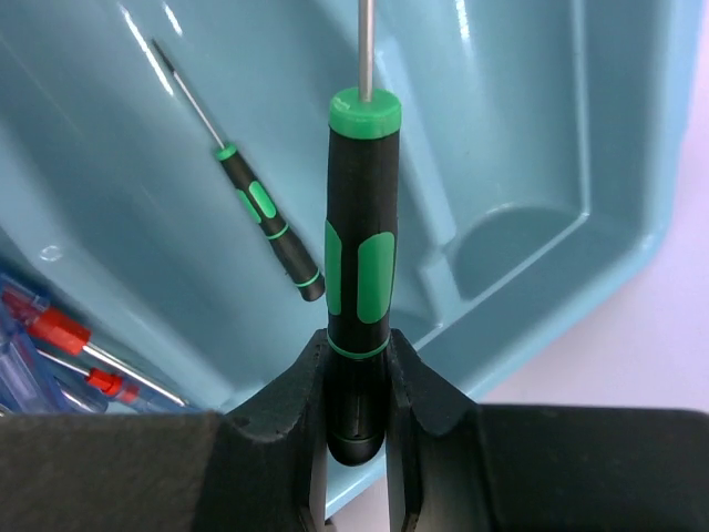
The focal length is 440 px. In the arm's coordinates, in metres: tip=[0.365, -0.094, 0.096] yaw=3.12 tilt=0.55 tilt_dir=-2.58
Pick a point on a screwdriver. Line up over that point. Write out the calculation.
Screwdriver: pixel (299, 265)
Spot straight below the gripper: (271, 232)
Error right in the picture ≈ 0.012 m
Error up in the picture ≈ -0.022 m
Picture right, in the arm's axes = (cos(yaw), sin(yaw)) = (cos(3.12), sin(3.12)) = (-1.000, 0.022)
Picture up, in the arm's axes = (-sin(yaw), cos(yaw)) = (-0.022, -1.000)
Move = error right × picture right + error up × picture up = 0.012 × (-1.000, 0.022) + (-0.022) × (-0.022, -1.000) = (-0.012, 0.022) m
Target = tip + move = (0.365, -0.094) + (-0.012, 0.022) = (0.353, -0.072) m
Length of the move = √((-0.012)² + 0.022²) = 0.025 m
Already lined up (within 0.02 m)? 0.025 ≥ 0.02, so no
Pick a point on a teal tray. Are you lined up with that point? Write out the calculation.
Teal tray: pixel (545, 105)
Spot straight below the gripper: (271, 232)
Error right in the picture ≈ 0.151 m
Error up in the picture ≈ 0.050 m
Picture right, in the arm's axes = (cos(yaw), sin(yaw)) = (cos(3.12), sin(3.12)) = (-1.000, 0.022)
Picture up, in the arm's axes = (-sin(yaw), cos(yaw)) = (-0.022, -1.000)
Move = error right × picture right + error up × picture up = 0.151 × (-1.000, 0.022) + 0.050 × (-0.022, -1.000) = (-0.152, -0.047) m
Target = tip + move = (0.365, -0.094) + (-0.152, -0.047) = (0.213, -0.141) m
Length of the move = √((-0.152)² + (-0.047)²) = 0.159 m
Lined up (within 0.02 m)? 0.159 ≥ 0.02, so no
